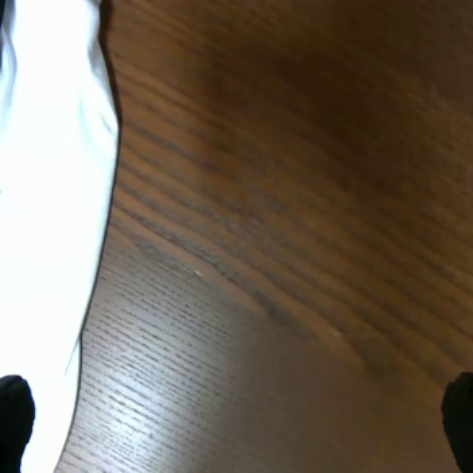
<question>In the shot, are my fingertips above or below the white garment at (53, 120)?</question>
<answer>below</answer>
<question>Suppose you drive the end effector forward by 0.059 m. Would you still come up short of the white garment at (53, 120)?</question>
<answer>yes</answer>
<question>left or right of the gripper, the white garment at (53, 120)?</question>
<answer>left</answer>
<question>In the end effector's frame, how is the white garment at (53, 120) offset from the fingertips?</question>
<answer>left by 0.090 m, up by 0.033 m, forward by 0.143 m</answer>
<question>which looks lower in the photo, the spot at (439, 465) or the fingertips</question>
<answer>the spot at (439, 465)</answer>
